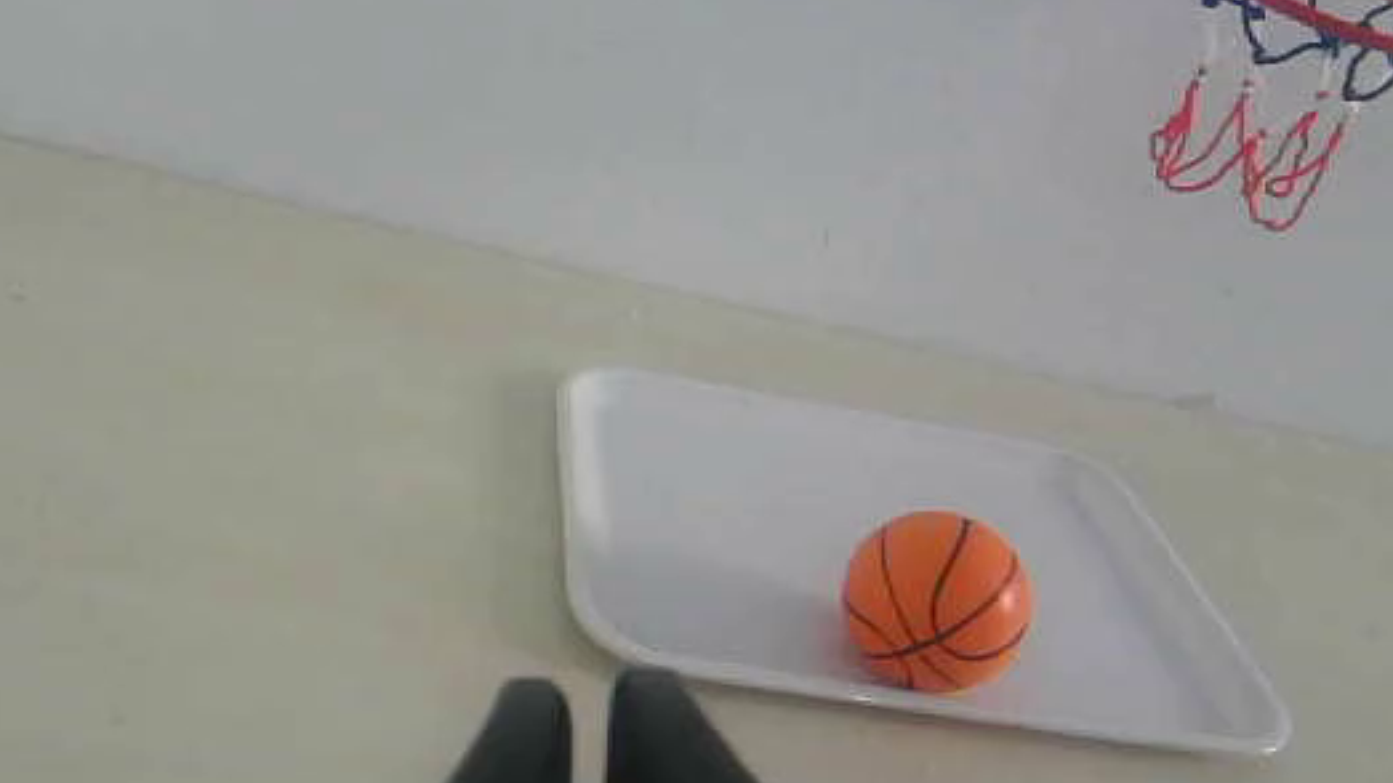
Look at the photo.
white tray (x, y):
<715, 499>
